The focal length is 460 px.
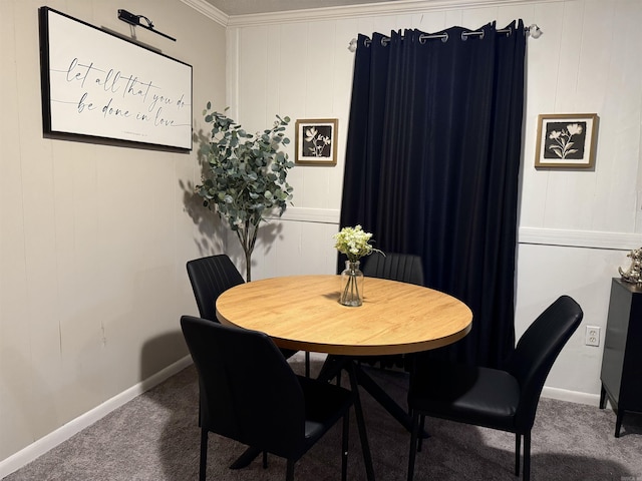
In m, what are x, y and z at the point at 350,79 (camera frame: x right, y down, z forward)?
(0.20, -1.10, 3.11)

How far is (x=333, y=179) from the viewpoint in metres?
3.24

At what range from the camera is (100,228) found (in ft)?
7.87

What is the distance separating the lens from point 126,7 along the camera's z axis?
8.01ft

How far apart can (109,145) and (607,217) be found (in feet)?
9.29

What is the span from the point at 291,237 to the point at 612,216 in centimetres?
206

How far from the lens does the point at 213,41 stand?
10.6ft

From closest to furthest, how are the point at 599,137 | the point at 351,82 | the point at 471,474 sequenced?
the point at 471,474
the point at 599,137
the point at 351,82

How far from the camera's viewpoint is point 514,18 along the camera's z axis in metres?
2.73

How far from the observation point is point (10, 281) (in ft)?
6.41

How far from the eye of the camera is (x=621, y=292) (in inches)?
99.2

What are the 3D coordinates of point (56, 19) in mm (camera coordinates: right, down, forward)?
(-1172, -981, 2021)

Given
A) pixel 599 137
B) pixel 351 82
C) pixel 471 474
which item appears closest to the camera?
pixel 471 474

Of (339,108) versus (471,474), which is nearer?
(471,474)

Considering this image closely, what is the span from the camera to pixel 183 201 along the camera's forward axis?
3010mm

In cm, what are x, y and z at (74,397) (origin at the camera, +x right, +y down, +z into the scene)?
(-125, 79, 231)

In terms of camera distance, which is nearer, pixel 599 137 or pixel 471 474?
pixel 471 474

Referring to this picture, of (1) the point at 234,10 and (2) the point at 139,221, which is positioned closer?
(2) the point at 139,221

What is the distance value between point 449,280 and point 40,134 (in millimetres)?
2380

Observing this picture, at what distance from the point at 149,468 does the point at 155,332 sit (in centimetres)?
97

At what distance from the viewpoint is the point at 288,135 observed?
3.33 m

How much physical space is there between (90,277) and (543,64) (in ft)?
9.24

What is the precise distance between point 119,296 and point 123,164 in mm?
732
